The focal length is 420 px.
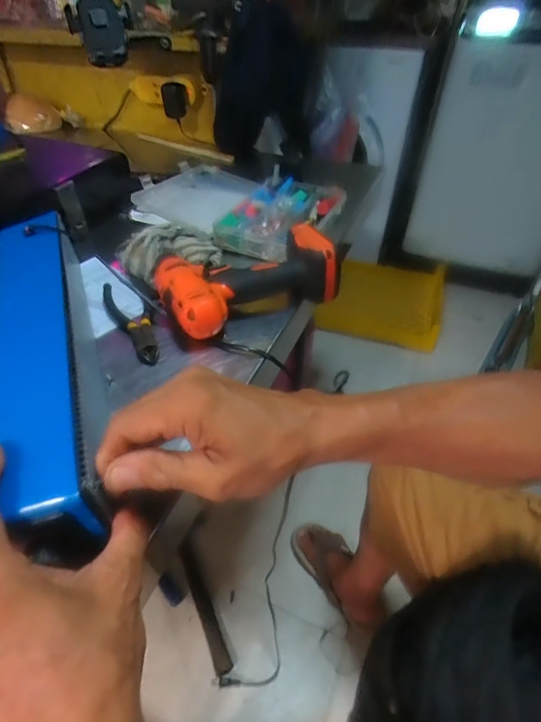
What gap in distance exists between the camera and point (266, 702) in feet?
2.54

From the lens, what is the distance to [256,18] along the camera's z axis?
2.231 ft

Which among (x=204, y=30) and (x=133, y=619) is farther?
(x=204, y=30)

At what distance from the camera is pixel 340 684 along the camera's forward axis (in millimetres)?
807

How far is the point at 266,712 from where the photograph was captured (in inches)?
30.08

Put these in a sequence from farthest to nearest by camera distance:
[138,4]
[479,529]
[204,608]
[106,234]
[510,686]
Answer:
[204,608] > [138,4] > [106,234] > [479,529] > [510,686]

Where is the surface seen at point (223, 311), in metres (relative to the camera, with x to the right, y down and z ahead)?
(-0.046, -0.048, 0.408)

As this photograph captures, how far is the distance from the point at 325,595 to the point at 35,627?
87.0cm

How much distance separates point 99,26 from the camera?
0.66 m

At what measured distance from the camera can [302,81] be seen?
0.96 meters

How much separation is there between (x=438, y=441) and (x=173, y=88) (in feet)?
2.76

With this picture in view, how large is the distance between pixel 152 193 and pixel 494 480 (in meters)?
0.56

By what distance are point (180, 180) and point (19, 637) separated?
2.081 ft

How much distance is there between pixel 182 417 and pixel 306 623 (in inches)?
33.39

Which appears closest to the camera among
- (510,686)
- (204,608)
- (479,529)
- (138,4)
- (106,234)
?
(510,686)

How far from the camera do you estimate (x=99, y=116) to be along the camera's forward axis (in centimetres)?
97.9

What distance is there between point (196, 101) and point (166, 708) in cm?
117.5

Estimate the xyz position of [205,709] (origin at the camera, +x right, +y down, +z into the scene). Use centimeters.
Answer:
(-12.0, 64.1, 75.7)

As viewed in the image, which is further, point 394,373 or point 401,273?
point 401,273

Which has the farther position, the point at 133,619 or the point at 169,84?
the point at 169,84

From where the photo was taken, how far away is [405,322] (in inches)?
62.04

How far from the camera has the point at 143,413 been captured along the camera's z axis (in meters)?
0.22

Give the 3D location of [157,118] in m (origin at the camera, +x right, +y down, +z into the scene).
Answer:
(-0.251, -0.536, 0.914)
